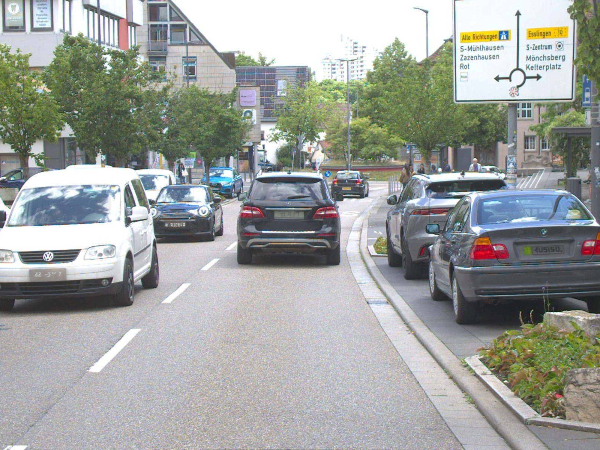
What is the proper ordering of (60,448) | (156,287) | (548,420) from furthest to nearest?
1. (156,287)
2. (548,420)
3. (60,448)

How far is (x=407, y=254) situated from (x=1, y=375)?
1289 cm

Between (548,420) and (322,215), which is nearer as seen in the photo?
(548,420)

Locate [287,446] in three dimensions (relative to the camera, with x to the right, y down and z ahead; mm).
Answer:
(-78, 1348, 7872)

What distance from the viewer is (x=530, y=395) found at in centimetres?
908

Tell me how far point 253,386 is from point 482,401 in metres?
1.79

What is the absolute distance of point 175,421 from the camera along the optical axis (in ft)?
28.2

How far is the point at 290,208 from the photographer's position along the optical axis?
22.7 metres

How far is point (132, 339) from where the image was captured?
12.9 metres

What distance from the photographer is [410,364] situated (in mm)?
11352

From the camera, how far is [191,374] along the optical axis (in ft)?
35.1

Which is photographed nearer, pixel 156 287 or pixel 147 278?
pixel 147 278

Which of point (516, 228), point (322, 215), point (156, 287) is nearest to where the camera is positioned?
point (516, 228)

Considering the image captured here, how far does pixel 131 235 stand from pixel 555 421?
29.6 ft

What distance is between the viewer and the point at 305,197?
22797 mm

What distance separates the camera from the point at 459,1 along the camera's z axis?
24433 millimetres

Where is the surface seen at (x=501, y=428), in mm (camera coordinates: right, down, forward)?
(1335, 1337, 8532)

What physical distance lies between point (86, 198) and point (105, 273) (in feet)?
10.9

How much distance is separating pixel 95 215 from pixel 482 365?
31.1 feet

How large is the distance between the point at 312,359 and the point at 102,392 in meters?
2.41

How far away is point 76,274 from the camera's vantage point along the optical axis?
16.0 m

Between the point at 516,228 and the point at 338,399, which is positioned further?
the point at 516,228

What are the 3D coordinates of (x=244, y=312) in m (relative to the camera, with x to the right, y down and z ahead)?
(-0.68, 1.05, 15.59)
